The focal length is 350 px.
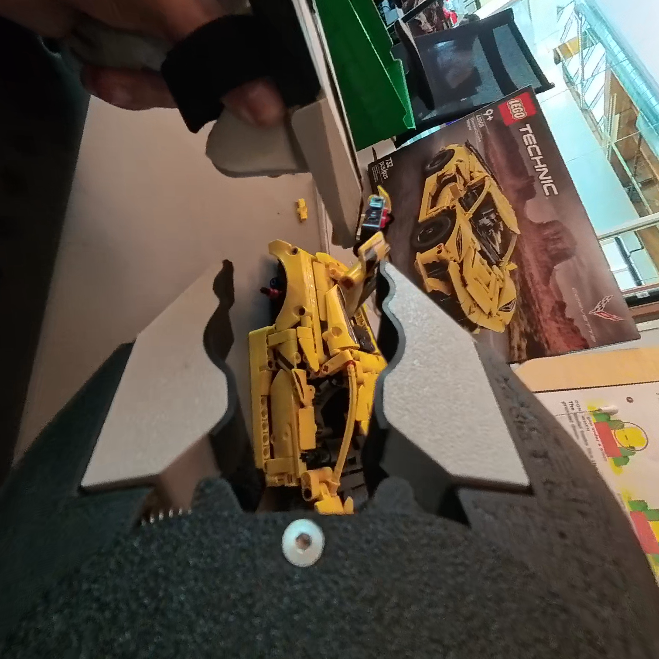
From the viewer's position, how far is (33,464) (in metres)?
0.063

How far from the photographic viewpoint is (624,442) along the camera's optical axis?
41.6cm

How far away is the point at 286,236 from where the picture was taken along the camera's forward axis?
1.094 feet

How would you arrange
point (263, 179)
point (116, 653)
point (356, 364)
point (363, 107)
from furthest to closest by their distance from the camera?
1. point (363, 107)
2. point (263, 179)
3. point (356, 364)
4. point (116, 653)

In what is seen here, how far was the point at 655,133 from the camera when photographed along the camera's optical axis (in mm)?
3832

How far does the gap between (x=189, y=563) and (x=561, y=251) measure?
0.551 m

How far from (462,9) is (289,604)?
6.783 metres

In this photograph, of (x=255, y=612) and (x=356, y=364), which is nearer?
(x=255, y=612)

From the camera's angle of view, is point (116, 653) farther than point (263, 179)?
No

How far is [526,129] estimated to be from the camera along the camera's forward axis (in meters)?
0.501

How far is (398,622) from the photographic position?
0.046 m

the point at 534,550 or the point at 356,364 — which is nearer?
the point at 534,550

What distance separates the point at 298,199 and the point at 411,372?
0.330 meters

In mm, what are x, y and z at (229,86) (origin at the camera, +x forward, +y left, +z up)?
(119, 37, 89)

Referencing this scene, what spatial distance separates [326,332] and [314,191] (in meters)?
0.237

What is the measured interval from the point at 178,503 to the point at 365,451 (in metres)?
0.172

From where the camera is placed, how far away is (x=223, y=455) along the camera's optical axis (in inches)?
2.88

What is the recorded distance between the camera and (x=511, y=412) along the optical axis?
77mm

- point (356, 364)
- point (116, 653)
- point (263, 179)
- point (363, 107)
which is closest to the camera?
point (116, 653)

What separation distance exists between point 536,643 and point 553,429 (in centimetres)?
3.9

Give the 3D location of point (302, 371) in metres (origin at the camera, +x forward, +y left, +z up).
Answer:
(0.230, 0.019, -0.025)

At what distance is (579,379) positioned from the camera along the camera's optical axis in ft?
1.459

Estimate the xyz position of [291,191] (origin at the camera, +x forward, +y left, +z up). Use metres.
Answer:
(0.366, 0.043, 0.152)
